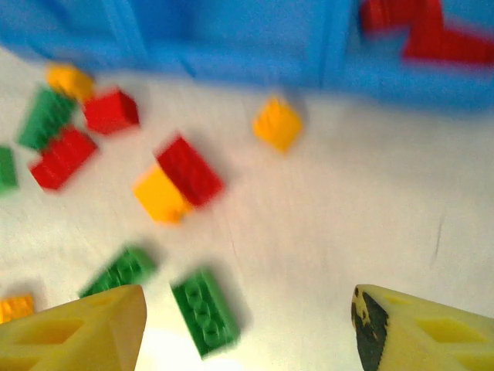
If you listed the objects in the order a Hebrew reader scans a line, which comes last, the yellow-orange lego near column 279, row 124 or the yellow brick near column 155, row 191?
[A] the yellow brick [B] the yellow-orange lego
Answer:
A
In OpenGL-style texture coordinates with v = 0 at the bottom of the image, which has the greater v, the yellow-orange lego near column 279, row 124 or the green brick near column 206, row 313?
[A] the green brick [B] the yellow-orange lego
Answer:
B
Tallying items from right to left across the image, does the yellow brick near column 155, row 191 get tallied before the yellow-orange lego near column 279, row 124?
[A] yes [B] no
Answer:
B
